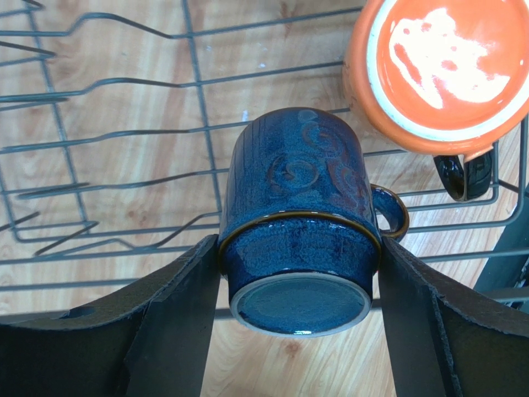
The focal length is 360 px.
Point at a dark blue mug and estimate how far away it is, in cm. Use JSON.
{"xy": [301, 235], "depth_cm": 11.4}
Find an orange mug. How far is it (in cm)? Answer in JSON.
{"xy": [450, 58], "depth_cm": 14.4}
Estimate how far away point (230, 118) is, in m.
0.268
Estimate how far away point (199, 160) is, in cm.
27.8
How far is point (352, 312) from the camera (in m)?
0.127
